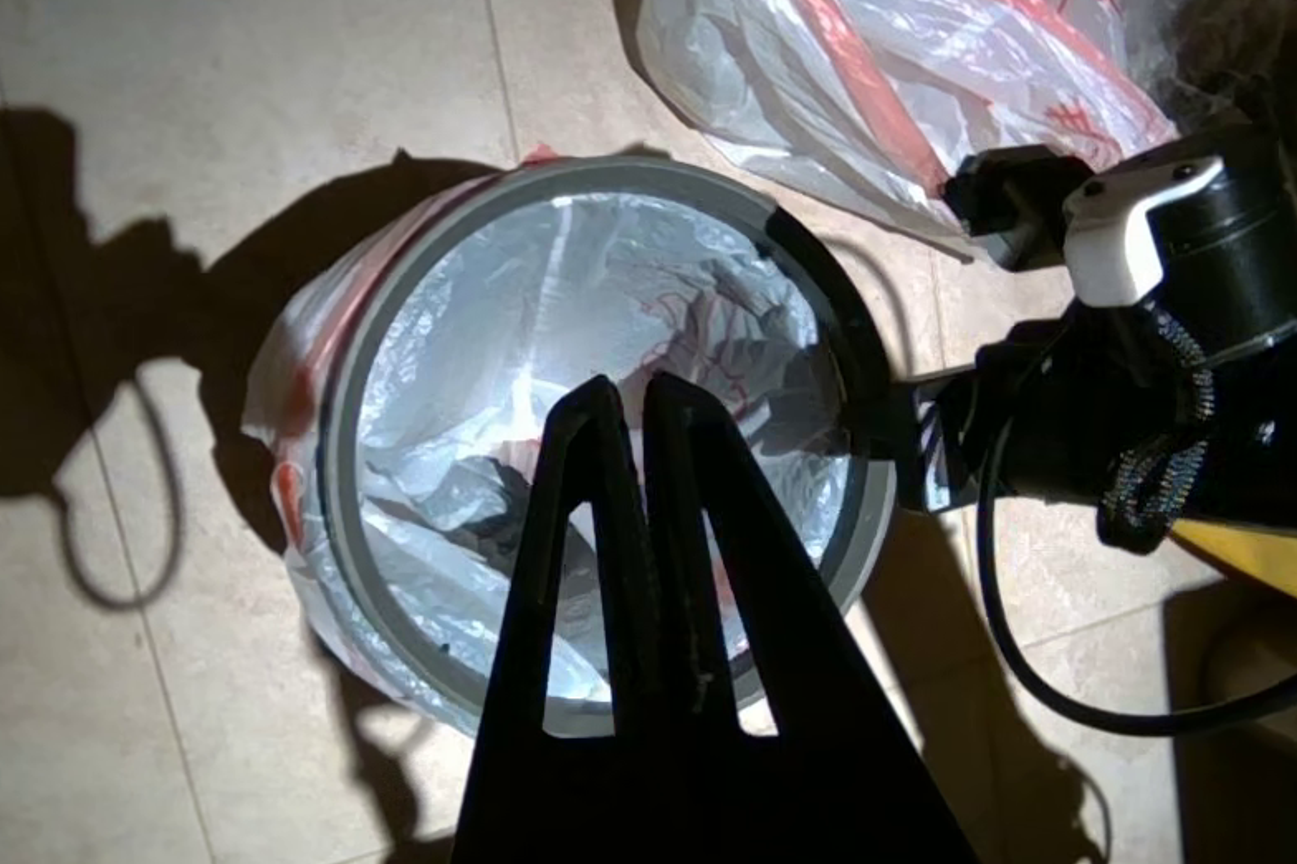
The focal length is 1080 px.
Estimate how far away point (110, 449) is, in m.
0.677
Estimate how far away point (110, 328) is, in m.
0.669
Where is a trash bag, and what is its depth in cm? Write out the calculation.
Position in the image: (879, 33)
Edges: (641, 52), (1127, 52)
Apparent size = 1127 - 641 = 486 px
Real size ≈ 29.1 cm
Depth = focal length * real size / apparent size = 1080 * 29.1 / 486 = 64.7 cm
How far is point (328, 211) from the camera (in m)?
0.692
